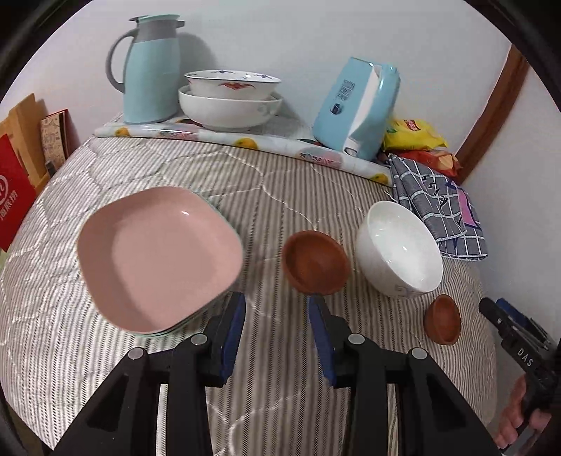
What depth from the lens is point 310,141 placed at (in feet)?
1.31

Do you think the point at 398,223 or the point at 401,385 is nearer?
the point at 401,385

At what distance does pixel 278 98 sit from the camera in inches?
13.57

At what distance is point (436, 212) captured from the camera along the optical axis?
29.5cm

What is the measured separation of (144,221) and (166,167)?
11.9cm

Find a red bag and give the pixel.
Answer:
(11, 203)

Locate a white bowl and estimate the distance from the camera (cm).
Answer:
[400, 246], 25.5 cm

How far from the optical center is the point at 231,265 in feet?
0.62

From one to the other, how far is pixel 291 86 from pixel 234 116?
0.21m

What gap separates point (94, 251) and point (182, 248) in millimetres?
93

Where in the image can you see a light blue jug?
(151, 67)

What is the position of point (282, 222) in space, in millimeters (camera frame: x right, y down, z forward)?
(6, -26, 263)

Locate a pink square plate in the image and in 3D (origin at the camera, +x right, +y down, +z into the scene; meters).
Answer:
[158,256], at (-0.118, 0.012, 0.190)

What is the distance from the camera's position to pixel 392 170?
13.43 inches

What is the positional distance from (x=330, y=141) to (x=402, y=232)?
22.3 centimetres

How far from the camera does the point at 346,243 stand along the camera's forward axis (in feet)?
0.88

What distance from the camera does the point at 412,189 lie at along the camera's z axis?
29.9 cm

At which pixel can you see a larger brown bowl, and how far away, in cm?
[316, 261], 23.0 cm

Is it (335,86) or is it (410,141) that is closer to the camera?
(335,86)

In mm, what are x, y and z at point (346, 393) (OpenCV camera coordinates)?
(67, 145, 164)

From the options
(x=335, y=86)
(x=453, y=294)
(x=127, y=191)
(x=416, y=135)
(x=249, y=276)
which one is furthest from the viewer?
(x=416, y=135)

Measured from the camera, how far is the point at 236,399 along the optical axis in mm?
146

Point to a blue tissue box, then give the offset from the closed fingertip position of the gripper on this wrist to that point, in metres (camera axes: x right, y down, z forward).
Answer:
[358, 109], offset (0.139, -0.266, 0.169)
